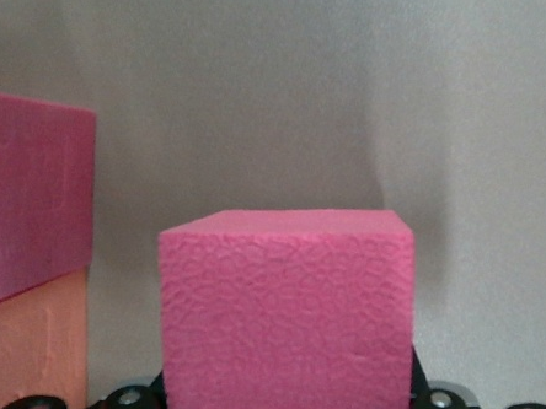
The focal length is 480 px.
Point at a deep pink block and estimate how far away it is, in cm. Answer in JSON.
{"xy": [14, 159], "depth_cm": 14.0}
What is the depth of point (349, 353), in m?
0.105
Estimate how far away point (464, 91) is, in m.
0.178
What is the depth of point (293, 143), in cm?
18.0
